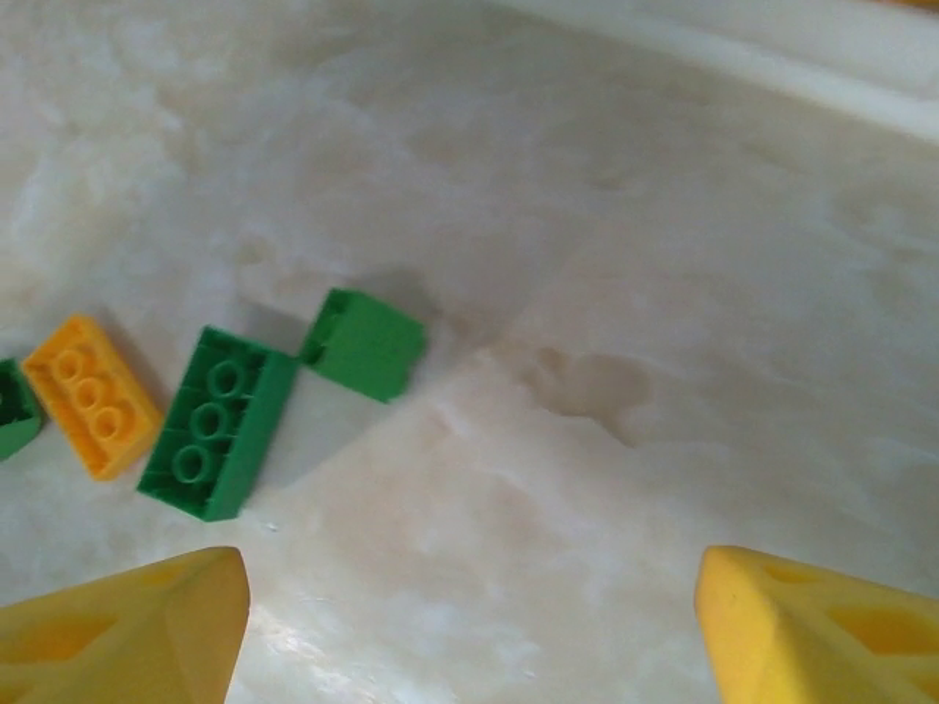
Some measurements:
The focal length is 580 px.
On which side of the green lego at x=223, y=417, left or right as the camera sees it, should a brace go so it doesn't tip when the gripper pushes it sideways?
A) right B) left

B)

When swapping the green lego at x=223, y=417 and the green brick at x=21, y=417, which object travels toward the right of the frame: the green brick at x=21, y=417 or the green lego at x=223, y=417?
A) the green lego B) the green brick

B)

